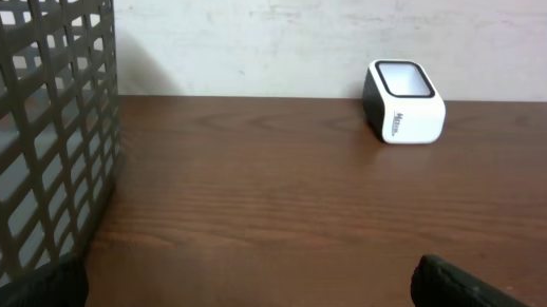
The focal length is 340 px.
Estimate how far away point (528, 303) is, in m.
0.283
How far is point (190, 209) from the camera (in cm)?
36.5
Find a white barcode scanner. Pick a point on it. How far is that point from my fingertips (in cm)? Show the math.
Where the fingertips would meet: at (244, 274), depth ≈ 9.5 cm
White barcode scanner: at (403, 104), depth ≈ 46.8 cm
Forward = object depth - fingertip depth = 46.8 - 9.5 = 37.3 cm
Right of the fingertips ≈ 21.5 cm
Down from the fingertips ≈ -9.9 cm
Straight-line distance = √(forward² + right² + down²) = √(37.3² + 21.5² + (-9.9)²) = 44.2 cm
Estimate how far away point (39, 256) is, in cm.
19.8
